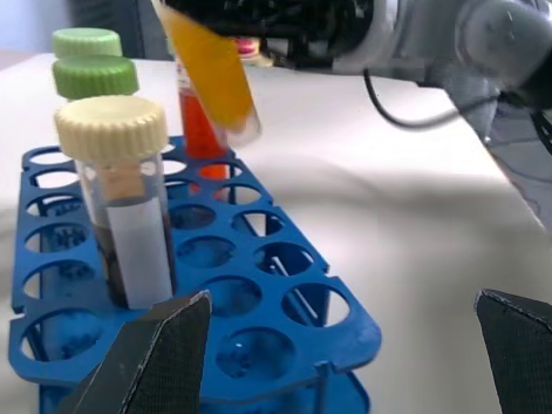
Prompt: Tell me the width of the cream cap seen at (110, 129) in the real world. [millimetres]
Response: Probably around 33 millimetres.

